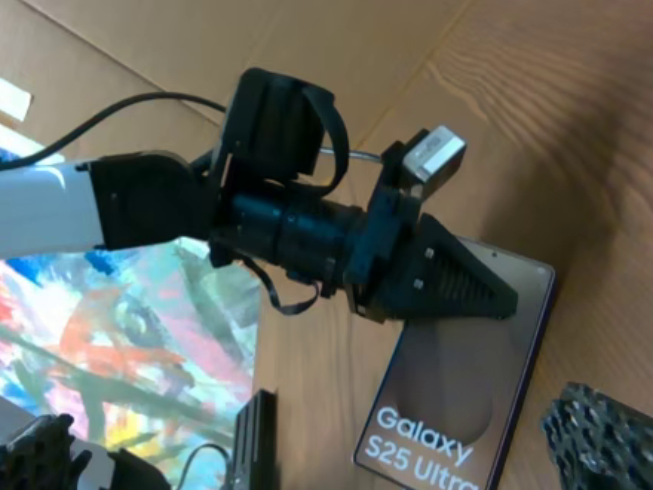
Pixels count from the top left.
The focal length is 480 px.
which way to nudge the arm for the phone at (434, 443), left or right Right.
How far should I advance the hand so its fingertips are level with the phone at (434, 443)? 5.7 in.
